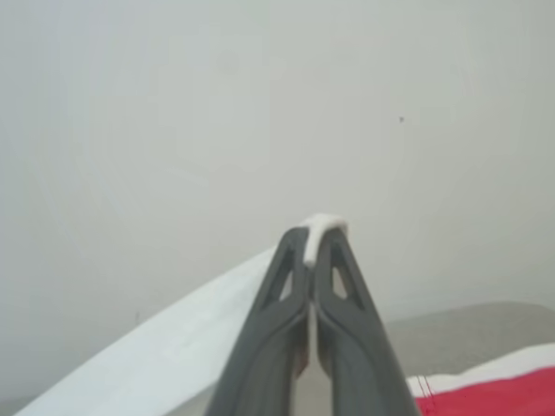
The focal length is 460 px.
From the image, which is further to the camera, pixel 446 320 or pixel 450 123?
pixel 450 123

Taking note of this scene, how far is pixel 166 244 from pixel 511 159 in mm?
483

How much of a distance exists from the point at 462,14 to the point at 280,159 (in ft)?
0.978

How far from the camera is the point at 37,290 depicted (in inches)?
24.65

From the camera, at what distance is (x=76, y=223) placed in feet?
2.006

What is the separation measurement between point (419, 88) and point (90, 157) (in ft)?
1.395

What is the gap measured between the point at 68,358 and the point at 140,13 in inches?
18.00

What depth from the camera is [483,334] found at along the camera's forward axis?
0.453 meters

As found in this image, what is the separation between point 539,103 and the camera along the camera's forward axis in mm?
591

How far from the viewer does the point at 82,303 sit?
630 millimetres

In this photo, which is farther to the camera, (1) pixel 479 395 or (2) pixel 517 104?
(2) pixel 517 104

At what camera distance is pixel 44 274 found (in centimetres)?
62.3

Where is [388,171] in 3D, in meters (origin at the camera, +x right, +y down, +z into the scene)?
(0.150, -0.050, 0.606)

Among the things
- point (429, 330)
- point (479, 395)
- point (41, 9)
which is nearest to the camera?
point (479, 395)

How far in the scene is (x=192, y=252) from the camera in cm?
62.1

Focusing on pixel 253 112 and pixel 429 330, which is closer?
pixel 429 330

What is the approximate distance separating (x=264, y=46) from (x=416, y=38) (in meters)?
0.193

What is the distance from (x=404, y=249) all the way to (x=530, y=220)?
0.624 feet

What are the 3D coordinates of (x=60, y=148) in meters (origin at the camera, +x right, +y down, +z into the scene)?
(-0.264, -0.072, 0.594)

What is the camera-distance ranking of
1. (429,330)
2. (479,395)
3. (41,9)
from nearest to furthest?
(479,395) → (429,330) → (41,9)

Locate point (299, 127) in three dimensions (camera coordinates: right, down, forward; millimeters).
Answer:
(29, -104, 594)

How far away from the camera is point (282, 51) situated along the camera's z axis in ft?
1.891

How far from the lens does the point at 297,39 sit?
57.4 cm
